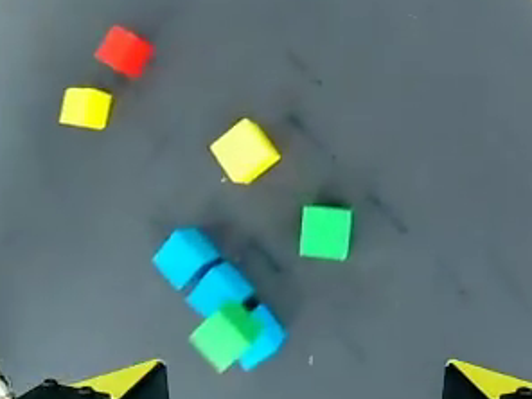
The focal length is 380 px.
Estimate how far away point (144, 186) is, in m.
0.282
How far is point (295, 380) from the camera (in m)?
0.280
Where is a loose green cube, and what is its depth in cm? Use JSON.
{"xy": [328, 232], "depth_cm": 23.7}
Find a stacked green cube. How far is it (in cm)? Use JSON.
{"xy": [223, 336], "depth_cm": 22.0}
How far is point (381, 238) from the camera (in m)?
0.262
